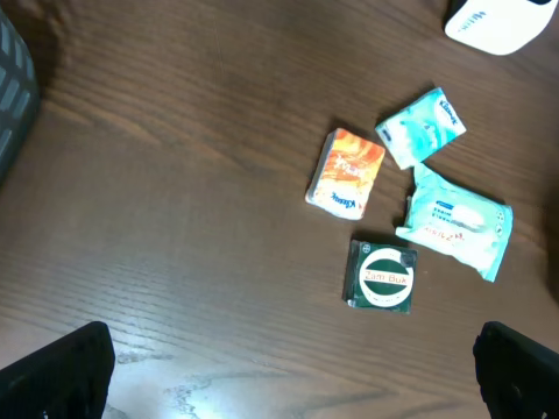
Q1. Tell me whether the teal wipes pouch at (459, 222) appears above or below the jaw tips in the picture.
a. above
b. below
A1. a

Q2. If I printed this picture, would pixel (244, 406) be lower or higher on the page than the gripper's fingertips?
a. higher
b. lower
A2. b

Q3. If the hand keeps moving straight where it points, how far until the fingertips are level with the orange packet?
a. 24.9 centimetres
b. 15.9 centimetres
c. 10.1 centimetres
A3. a

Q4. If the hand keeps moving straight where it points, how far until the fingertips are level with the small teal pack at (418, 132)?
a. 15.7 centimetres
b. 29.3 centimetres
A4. b

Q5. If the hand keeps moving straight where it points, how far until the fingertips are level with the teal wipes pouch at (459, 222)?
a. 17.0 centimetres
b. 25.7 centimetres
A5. b

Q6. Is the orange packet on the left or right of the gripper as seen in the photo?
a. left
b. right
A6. b

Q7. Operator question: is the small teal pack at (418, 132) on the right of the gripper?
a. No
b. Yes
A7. b

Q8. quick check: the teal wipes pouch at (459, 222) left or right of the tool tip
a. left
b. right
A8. b

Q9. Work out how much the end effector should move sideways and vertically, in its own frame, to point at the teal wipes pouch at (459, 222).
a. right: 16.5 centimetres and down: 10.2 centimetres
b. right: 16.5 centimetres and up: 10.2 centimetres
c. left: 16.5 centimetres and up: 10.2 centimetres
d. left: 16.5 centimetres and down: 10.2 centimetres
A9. a

